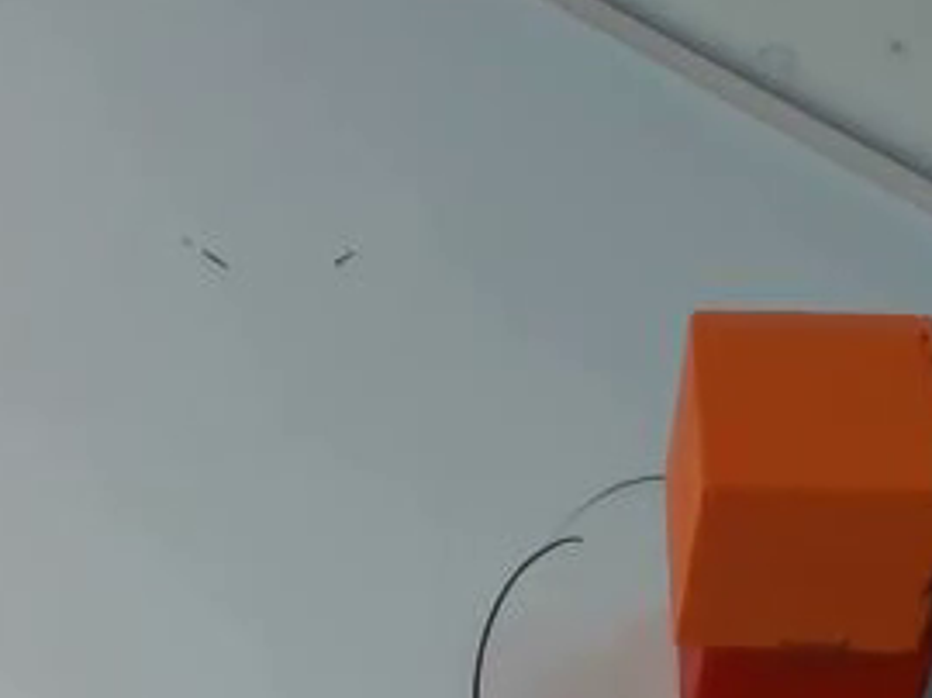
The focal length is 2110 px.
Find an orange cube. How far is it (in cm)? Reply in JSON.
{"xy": [812, 468], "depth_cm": 40.2}
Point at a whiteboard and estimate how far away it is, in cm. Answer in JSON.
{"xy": [15, 298], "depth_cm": 58.2}
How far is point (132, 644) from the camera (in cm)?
50.2
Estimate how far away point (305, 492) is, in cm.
53.4
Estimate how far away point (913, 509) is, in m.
0.403
